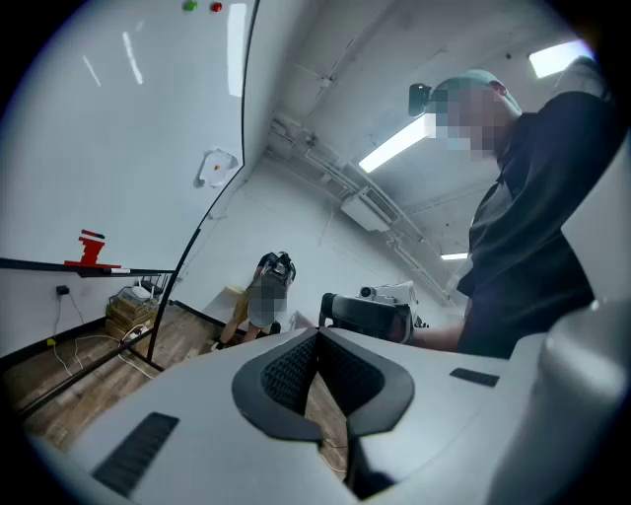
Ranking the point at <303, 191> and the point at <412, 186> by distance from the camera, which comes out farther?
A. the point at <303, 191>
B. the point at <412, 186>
A

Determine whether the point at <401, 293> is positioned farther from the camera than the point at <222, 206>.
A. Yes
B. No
B

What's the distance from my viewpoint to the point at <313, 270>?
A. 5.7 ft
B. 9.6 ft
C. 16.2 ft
B

